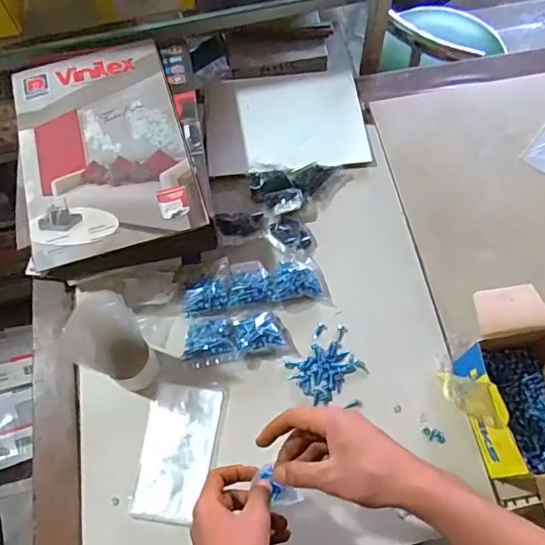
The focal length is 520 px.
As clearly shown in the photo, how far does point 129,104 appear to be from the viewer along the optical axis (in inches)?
28.56

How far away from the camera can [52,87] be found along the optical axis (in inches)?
29.18

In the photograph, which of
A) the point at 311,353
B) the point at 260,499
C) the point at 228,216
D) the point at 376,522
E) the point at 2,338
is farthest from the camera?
the point at 2,338

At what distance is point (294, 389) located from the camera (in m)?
0.65

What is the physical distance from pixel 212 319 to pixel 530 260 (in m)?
0.45

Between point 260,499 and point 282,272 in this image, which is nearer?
point 260,499

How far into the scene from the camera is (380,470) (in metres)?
0.43

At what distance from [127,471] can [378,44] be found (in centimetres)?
77.0

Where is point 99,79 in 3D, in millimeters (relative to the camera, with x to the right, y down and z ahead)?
(-248, -276, 746)

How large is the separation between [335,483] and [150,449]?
267 millimetres

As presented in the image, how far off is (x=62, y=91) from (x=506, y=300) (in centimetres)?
65.2

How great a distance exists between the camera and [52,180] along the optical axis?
665 millimetres

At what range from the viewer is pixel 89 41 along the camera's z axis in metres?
0.86

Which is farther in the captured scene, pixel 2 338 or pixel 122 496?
pixel 2 338

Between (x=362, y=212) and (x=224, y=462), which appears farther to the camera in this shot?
(x=362, y=212)

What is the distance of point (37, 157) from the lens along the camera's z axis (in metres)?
0.69

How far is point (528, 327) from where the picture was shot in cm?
58.9

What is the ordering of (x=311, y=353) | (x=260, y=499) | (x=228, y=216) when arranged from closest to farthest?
(x=260, y=499) < (x=311, y=353) < (x=228, y=216)

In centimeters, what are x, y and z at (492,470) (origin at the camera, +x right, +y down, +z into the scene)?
(25.6, 23.0, 60.8)

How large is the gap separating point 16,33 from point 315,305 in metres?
0.65

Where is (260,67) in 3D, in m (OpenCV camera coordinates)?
(-0.024, -0.397, 1.011)

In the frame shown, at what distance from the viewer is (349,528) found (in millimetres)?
590

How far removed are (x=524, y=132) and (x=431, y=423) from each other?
503mm
